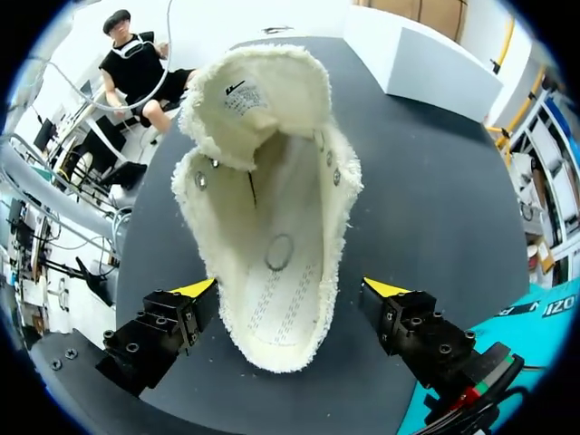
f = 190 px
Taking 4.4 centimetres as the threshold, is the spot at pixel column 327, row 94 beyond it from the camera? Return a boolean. true
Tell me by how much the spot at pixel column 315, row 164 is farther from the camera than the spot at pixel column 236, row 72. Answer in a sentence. My estimate is 11.2 centimetres.
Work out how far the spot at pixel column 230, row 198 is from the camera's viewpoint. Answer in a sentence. I'd estimate 13.4 centimetres.
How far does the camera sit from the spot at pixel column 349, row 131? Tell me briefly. Maybe 22.2 centimetres.
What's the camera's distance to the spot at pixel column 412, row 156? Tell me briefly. Looks like 20.4 centimetres.
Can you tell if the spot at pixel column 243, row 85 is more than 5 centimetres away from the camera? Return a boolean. true
